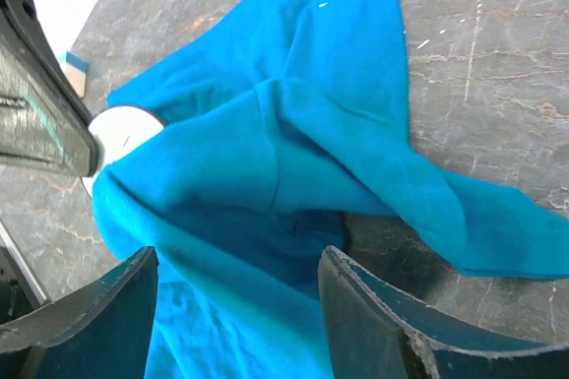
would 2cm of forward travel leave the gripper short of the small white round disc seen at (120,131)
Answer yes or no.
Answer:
yes
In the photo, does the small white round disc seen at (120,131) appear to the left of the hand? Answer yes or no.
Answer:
yes
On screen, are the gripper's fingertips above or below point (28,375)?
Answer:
above
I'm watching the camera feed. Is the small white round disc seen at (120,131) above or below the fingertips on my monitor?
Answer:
above
